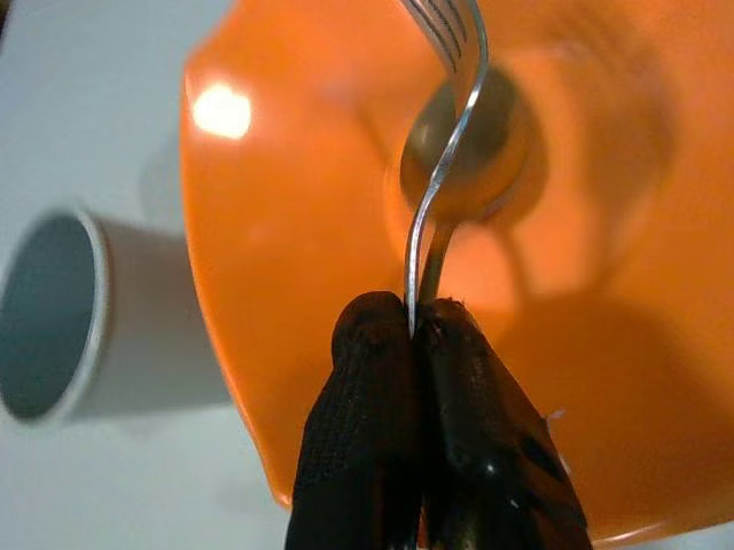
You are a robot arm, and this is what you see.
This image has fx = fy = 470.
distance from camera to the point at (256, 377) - 136 millimetres
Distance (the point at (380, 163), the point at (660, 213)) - 95 millimetres
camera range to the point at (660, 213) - 129 millimetres
